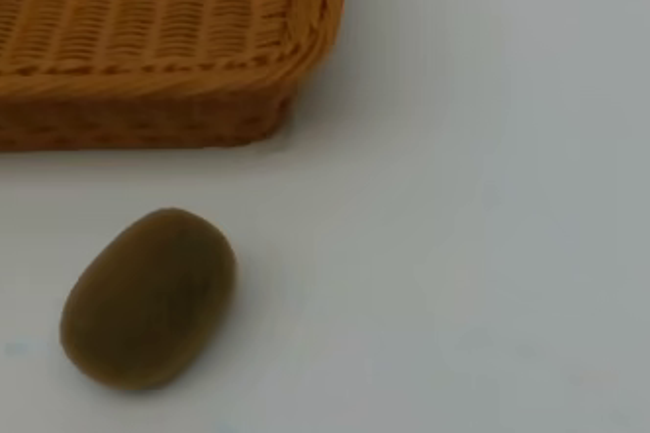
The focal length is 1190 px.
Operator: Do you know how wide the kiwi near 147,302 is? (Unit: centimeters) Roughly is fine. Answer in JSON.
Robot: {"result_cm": 8}
